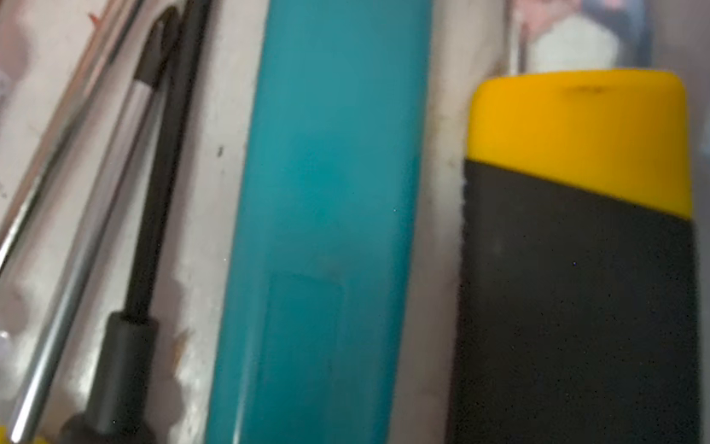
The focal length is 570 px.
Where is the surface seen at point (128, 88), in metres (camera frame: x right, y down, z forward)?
(-0.039, -0.021, 0.092)

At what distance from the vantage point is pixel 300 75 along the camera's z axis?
83 mm

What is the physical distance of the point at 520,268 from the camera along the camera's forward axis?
3.36 inches

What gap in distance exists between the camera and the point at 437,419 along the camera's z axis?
10.1cm

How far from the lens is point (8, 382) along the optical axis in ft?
0.322

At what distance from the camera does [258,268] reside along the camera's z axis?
83mm

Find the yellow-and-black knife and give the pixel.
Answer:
[577,318]

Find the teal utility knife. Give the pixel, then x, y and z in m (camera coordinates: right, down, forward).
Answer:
(327, 141), at (-0.005, -0.011, 0.083)

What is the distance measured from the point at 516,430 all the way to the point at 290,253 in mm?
40

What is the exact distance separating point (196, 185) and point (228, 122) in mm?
11

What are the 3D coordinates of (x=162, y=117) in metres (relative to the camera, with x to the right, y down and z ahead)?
(-0.032, -0.016, 0.091)

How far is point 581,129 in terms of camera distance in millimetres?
83

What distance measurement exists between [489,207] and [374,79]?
0.94 inches

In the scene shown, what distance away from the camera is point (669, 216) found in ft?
0.274

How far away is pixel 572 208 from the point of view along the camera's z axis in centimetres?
8.4

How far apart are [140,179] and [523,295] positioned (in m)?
0.063
